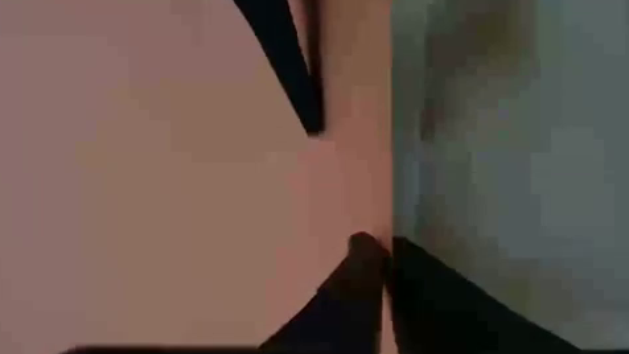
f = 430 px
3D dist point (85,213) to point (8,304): 57 mm
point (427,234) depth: 171 mm
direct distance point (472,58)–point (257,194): 107 mm
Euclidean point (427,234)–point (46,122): 189 mm
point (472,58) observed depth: 176 mm
